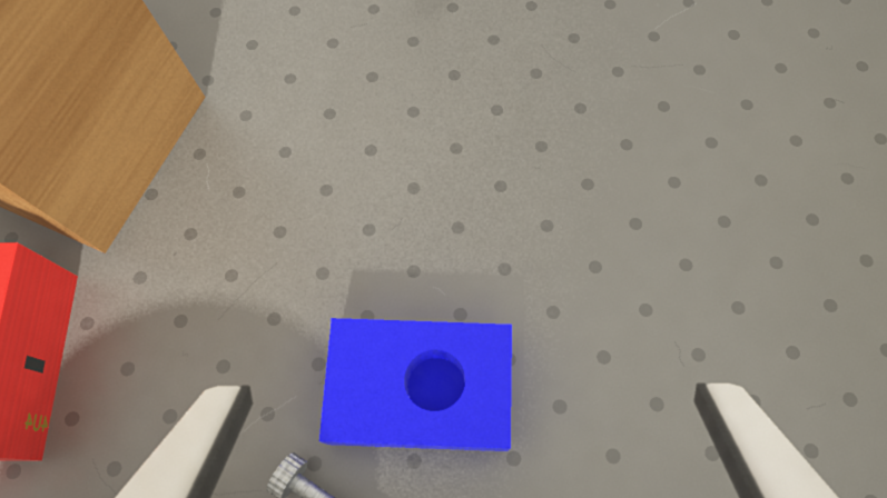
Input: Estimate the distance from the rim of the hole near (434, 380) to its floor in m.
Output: 0.016
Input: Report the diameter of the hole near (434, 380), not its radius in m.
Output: 0.020
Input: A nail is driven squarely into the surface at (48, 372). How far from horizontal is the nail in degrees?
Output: 0
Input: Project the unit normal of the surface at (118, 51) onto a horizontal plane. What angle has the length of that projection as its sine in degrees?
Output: 90
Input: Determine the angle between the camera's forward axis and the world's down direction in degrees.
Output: 20
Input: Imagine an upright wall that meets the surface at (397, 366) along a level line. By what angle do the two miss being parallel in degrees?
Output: 90
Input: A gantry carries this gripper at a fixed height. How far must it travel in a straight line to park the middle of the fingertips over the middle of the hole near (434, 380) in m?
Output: 0.020
